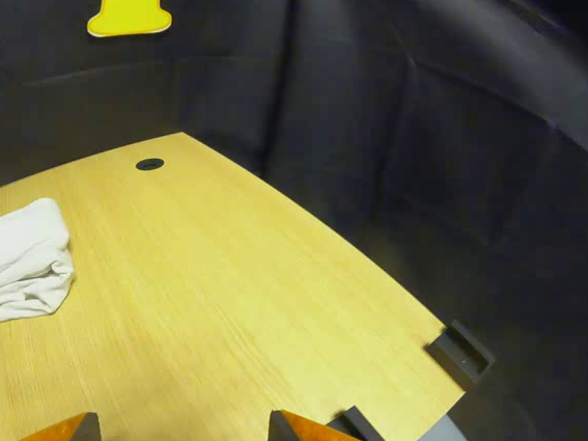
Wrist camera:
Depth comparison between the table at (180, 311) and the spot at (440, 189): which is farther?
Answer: the spot at (440, 189)
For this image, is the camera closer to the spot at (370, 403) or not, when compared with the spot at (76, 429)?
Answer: no
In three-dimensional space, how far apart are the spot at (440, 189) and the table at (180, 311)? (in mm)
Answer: 660 mm
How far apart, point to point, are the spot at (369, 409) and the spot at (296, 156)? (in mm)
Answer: 663 mm
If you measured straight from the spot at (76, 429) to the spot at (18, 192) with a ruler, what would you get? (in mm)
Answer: 633 mm
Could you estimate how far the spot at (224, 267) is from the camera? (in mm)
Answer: 388 mm
